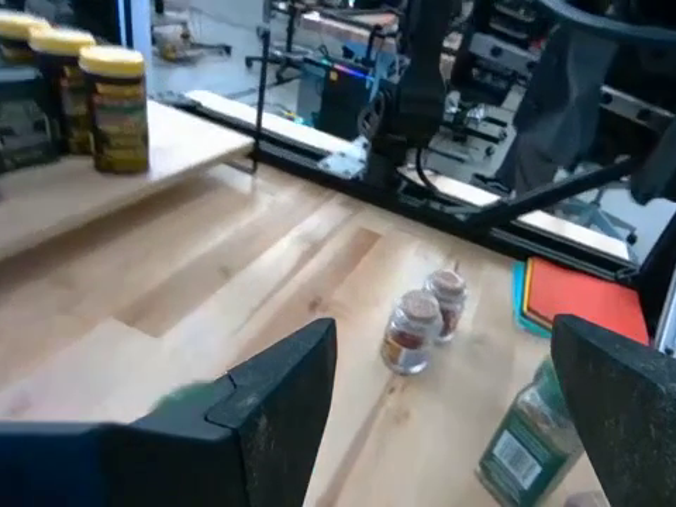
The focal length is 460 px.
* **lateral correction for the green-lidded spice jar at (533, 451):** right
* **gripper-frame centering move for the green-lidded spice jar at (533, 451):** 0.07 m to the right / 0.14 m down
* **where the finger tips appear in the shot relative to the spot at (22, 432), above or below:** above
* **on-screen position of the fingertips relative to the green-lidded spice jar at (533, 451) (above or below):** above
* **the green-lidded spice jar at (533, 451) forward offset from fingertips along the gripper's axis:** 0.12 m
